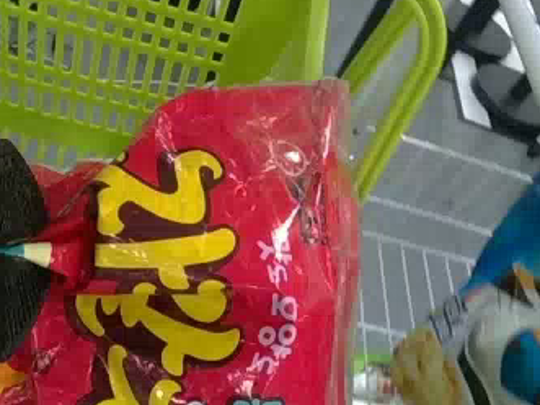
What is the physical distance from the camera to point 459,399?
0.432 m

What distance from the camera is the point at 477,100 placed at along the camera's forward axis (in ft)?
7.226

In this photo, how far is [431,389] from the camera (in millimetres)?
458

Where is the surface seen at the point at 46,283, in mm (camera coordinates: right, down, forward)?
(-61, 22, 173)

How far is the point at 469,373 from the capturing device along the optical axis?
1.411 feet

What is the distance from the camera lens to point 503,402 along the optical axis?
40.3 centimetres

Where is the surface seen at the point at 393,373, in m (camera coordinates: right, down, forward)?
(0.099, 0.137, 0.507)

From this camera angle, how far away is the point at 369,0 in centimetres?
233.2

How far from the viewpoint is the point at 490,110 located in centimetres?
218.0

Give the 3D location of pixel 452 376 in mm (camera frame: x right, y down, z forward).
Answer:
(128, 122, 443)

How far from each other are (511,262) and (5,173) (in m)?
0.378

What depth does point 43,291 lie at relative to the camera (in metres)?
0.171

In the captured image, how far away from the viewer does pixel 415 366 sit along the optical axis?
0.481m
